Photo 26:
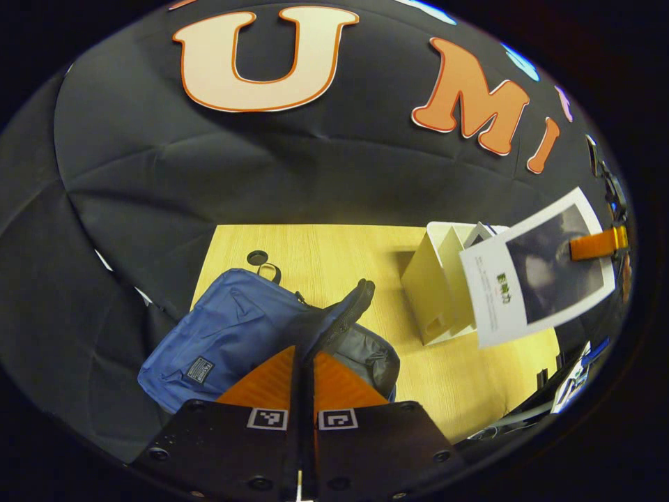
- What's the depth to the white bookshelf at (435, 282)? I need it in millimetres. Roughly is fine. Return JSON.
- {"estimate_mm": 440}
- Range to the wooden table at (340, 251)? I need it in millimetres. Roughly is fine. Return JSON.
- {"estimate_mm": 622}
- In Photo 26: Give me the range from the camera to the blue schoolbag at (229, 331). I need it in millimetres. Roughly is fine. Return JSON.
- {"estimate_mm": 308}
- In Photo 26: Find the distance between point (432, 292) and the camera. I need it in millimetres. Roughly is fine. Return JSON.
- {"estimate_mm": 444}
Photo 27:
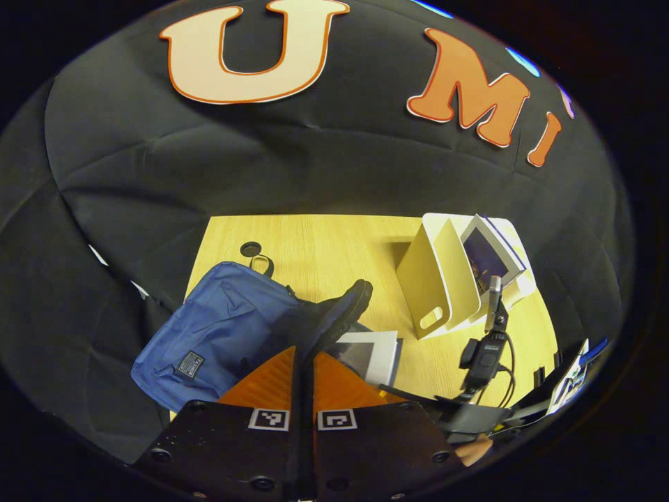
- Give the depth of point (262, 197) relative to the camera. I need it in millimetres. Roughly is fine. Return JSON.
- {"estimate_mm": 556}
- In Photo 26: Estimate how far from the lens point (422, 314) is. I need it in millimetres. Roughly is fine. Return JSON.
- {"estimate_mm": 477}
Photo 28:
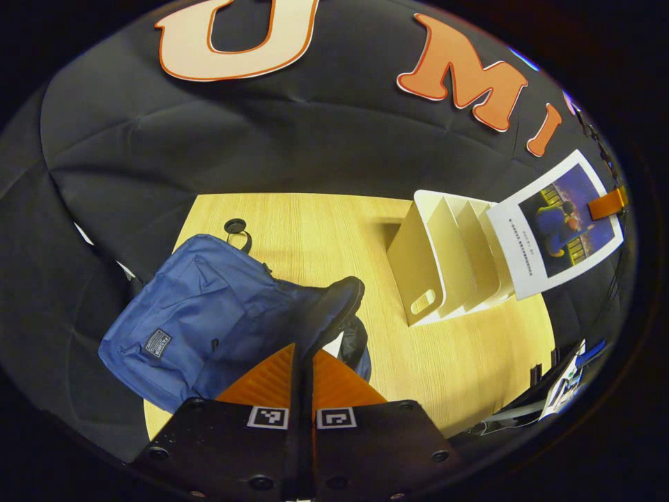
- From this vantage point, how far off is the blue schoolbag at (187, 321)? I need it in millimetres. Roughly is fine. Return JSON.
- {"estimate_mm": 251}
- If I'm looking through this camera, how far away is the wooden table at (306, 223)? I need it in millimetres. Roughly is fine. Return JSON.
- {"estimate_mm": 562}
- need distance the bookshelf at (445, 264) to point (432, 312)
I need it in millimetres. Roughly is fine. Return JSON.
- {"estimate_mm": 137}
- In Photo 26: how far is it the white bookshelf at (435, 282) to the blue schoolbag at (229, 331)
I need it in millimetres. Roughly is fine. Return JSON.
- {"estimate_mm": 410}
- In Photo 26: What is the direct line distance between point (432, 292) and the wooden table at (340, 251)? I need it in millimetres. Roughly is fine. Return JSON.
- {"estimate_mm": 283}
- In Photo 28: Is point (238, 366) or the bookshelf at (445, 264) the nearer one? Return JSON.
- {"estimate": "point (238, 366)"}
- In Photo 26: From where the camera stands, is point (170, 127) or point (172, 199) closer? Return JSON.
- {"estimate": "point (170, 127)"}
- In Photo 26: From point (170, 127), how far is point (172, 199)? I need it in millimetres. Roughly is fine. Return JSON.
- {"estimate_mm": 223}
